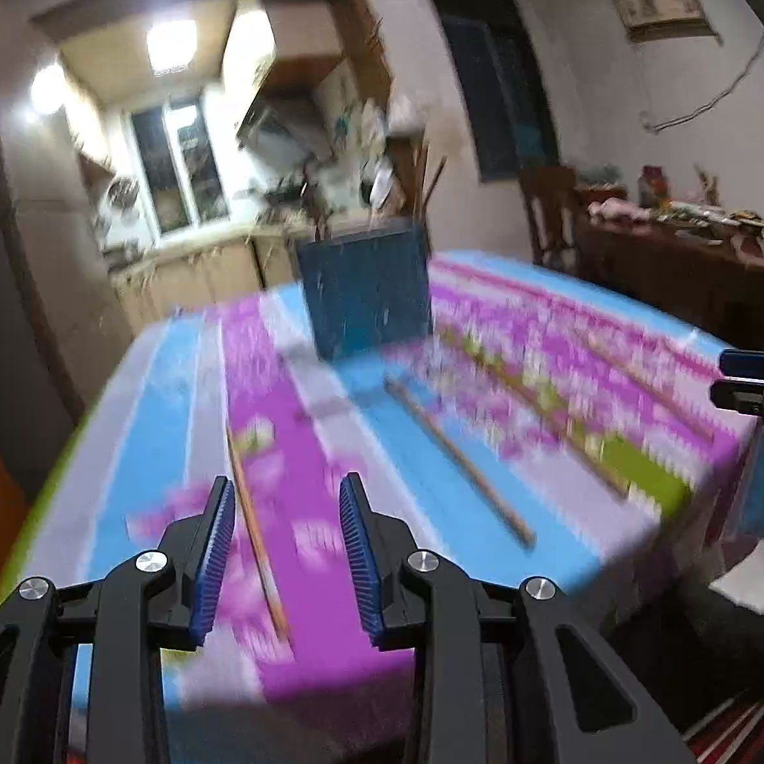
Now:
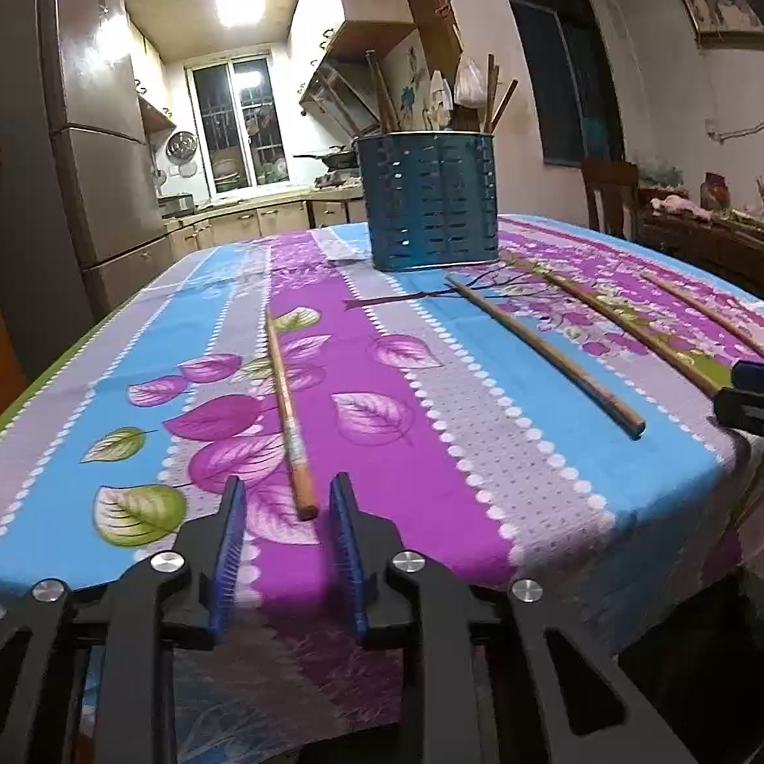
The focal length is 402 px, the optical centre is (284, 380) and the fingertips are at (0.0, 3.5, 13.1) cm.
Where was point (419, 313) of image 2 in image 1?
[360, 429]
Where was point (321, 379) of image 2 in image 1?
[282, 514]
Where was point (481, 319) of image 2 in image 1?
[412, 431]
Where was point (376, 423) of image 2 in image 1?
[327, 561]
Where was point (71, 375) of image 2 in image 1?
[69, 504]
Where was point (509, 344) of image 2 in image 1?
[435, 461]
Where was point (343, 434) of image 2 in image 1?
[303, 569]
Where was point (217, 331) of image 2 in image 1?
[187, 455]
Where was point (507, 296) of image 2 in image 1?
[438, 391]
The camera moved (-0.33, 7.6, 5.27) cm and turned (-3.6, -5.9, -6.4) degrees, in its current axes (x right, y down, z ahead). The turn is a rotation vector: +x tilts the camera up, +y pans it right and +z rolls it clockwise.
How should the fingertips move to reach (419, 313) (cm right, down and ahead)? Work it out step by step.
Same point in image 1: (360, 429)
Lens distortion: small
Corrected for the turn = (360, 429) rotated by (3.6, 5.9, 6.4) degrees = (398, 415)
Disparity in y = 415 - 313 = 102 px
Pixels from centre = 415 - 380 = 35 px
Depth = (focal length * move down - pixels from centre * move ahead) / disparity = (402 * 7.6 - 35 * 5.27) / 102 = (3055.2 - 184.45) / 102 = 2870.75 / 102 = 28.1 cm
Right of the camera ~ 10.0 cm
Down from the camera ~ -4.9 cm
From the fingertips = (right, down, depth) - fingertips = (10.0, -4.9, 28.1) - (0.0, 3.5, 13.1) = (10.0, -8.4, 15.0) cm
Between the fingers? no
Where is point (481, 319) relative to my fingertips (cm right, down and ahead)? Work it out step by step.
Same point in image 1: (412, 431)
Lens distortion: too large to triangulate
Depth ~ 25.0 cm
Right of the camera ~ 13.5 cm
Down from the camera ~ -4.2 cm
From the fingertips = (right, down, depth) - fingertips = (13.5, -4.2, 25.0) - (0.0, 3.5, 13.1) = (13.5, -7.7, 11.9) cm
Between the fingers? no
